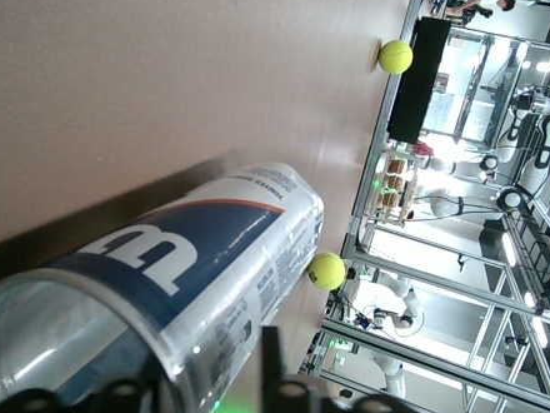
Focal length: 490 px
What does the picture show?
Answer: A sideways view from a robot's gripper shows a shiny cylindrical container with a blue label and a white letter m, near two tennis balls on a table in a robotics lab.
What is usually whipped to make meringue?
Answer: Egg whites and sugar
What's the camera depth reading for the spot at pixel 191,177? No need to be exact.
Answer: 0.27 metres or so.
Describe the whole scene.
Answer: A silver and blue cylindrical container lies close to the camera on a plain tabletop, with two yellow-green tennis balls nearby. Beyond the table's edge are metal frames, white robot arms and bright lights. Part of a person is visible at the edge of the view, and the image is turned sideways.
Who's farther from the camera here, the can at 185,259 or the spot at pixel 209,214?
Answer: It would be the spot at pixel 209,214.
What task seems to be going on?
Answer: The robot seems to be handling or reaching for the cylindrical container on the table.
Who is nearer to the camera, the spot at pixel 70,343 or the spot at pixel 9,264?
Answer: Pretty sure it's the spot at pixel 9,264.
